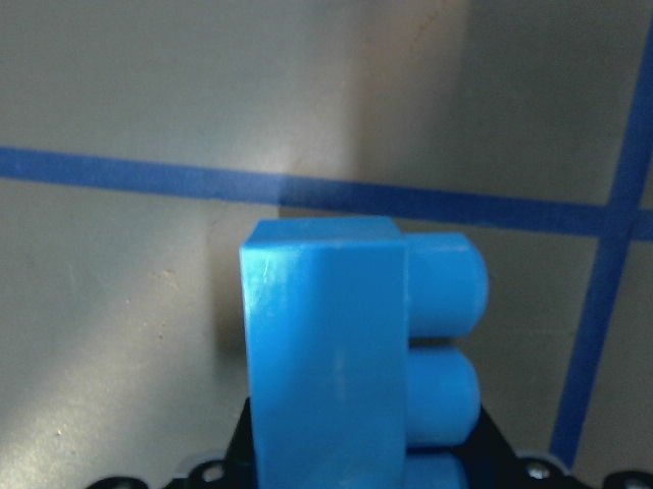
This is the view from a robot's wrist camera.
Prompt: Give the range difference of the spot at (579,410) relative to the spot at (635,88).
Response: 23 millimeters

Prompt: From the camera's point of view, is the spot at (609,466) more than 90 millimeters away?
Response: yes

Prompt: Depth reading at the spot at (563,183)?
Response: 148 millimeters

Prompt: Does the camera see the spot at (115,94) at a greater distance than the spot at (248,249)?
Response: yes

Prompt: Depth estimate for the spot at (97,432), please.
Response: 172 millimeters

